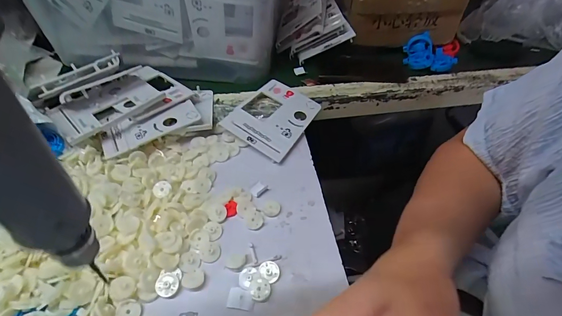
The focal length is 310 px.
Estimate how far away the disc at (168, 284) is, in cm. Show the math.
Edge pixels: (164, 270), (164, 297)
Physical size ≈ 3.0 cm
Apparent size = 297 - 270 = 27 px
Distance from the camera = focal length × physical size / apparent size = 310 × 3.0 / 27 = 34.4 cm
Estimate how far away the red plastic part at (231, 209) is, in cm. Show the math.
Edge pixels: (231, 200), (231, 217)
Physical size ≈ 2.2 cm
Apparent size = 217 - 200 = 17 px
Distance from the camera = focal length × physical size / apparent size = 310 × 2.2 / 17 = 40.1 cm
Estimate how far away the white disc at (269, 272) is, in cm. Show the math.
Edge pixels: (261, 263), (278, 279)
Physical size ≈ 2.5 cm
Apparent size = √((278 - 261)² + (279 - 263)²) = 23 px
Distance from the camera = focal length × physical size / apparent size = 310 × 2.5 / 23 = 33.7 cm
